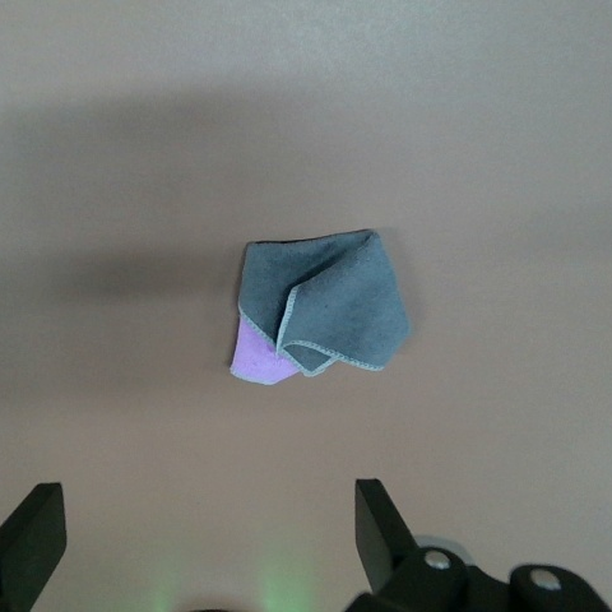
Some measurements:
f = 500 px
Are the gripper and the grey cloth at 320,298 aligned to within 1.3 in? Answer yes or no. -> No
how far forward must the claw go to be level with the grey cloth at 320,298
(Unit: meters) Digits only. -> 0.234
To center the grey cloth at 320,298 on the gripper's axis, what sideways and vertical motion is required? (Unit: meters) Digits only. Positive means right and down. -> 0.073, -0.040
